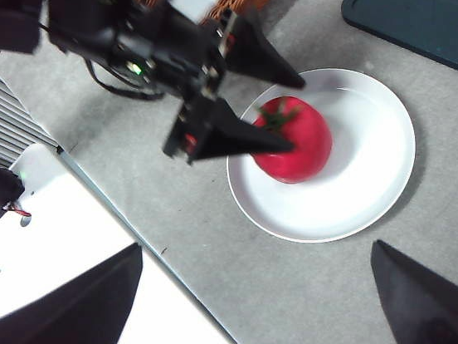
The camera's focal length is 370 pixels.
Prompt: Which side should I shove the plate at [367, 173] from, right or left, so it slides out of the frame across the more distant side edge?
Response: right

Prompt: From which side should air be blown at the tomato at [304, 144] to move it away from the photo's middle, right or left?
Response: left

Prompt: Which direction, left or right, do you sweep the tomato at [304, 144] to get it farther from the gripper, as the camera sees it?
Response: right

